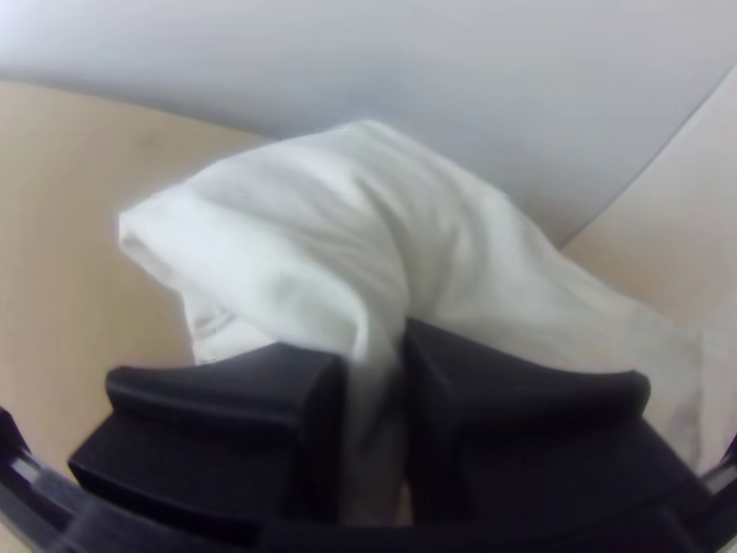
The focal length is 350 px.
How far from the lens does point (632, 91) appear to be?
11.78 inches

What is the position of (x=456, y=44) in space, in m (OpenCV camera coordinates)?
(0.088, -0.232, 0.291)

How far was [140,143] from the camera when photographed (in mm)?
230

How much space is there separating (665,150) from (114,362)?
26.42 inches

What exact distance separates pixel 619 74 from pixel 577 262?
1.156 feet

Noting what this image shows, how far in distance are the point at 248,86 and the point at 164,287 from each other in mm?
265

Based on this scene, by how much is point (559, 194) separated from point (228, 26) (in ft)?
1.621

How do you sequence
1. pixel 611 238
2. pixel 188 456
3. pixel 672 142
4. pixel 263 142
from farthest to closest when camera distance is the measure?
pixel 611 238, pixel 672 142, pixel 263 142, pixel 188 456

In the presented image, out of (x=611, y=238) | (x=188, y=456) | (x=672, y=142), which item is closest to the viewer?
(x=188, y=456)

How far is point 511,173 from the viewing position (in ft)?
1.430

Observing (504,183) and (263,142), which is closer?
(263,142)

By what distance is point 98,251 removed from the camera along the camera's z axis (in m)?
0.182

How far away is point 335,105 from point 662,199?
49.9 centimetres

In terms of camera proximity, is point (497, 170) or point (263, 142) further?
point (497, 170)

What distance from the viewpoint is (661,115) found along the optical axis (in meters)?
0.316

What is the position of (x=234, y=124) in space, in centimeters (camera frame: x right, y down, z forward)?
(-16.8, -18.4, 38.4)

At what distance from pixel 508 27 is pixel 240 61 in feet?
0.947

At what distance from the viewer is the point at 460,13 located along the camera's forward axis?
0.857 ft

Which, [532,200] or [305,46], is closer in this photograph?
[305,46]

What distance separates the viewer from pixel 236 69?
0.320 metres

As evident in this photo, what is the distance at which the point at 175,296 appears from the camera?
193 millimetres

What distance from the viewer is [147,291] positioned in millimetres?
187

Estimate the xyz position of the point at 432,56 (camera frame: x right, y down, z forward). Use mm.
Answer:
(65, -224, 306)
